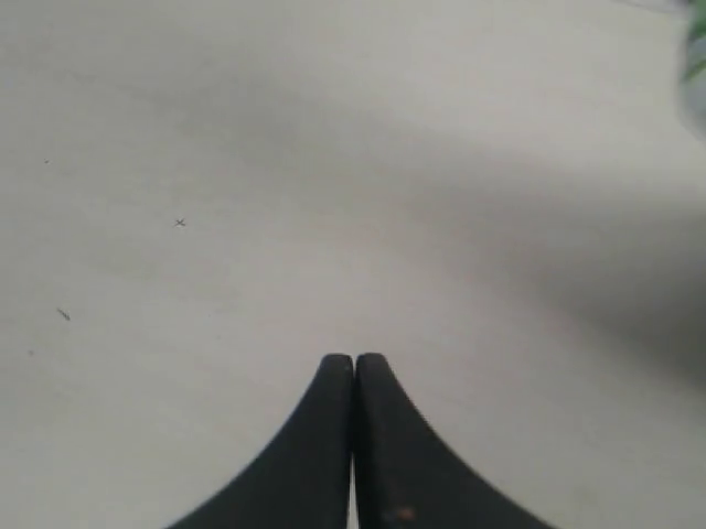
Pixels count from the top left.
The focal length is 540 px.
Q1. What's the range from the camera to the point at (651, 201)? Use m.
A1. About 0.435m.

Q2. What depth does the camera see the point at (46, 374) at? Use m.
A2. About 0.379m.

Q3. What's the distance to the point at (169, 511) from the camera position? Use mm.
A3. About 334mm.

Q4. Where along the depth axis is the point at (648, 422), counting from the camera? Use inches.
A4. About 13.9in.

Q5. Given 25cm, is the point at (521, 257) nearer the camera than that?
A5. Nope.

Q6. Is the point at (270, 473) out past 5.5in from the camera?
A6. Nope.

